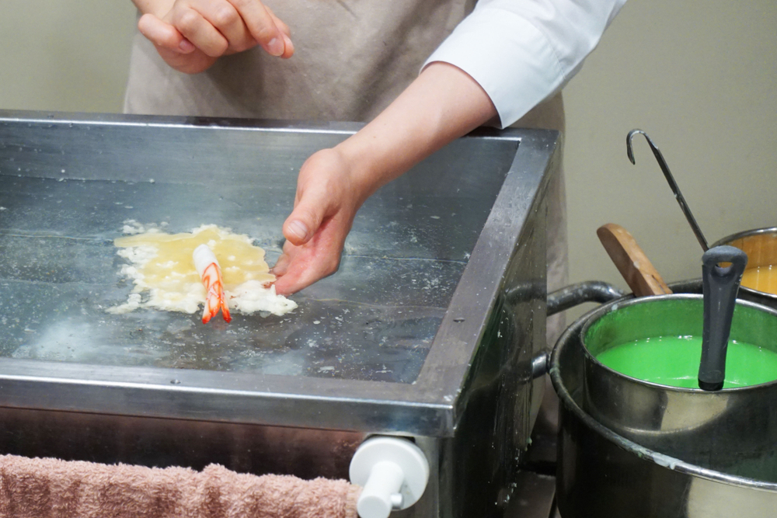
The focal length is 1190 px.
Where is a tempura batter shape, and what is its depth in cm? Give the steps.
Location: (182, 277)
Edge pixels: (117, 252), (296, 305)
Size in the image = sqrt((296 - 117)^2 + (305 - 252)^2) = 187 px
Physical size ≈ 21.0 cm
Distance from the camera = focal length * physical size / size in the image = 1190 * 21.0 / 187 = 133.6 cm
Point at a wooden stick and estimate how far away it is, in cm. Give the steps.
Location: (632, 261)
Edge pixels: (604, 225), (658, 294)
Size in the image = sqrt((658 - 604)^2 + (294 - 225)^2) = 88 px
Physical size ≈ 10.4 cm
Distance from the camera = focal length * physical size / size in the image = 1190 * 10.4 / 88 = 140.6 cm
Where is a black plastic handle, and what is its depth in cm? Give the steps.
Location: (719, 311)
Edge pixels: (709, 389), (725, 246)
Size in the image = sqrt((725 - 709)^2 + (389 - 246)^2) = 144 px
Physical size ≈ 13.4 cm
Distance from the camera = focal length * physical size / size in the image = 1190 * 13.4 / 144 = 110.7 cm
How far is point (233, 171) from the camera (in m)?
1.479
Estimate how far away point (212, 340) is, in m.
1.211
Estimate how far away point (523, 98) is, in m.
1.380
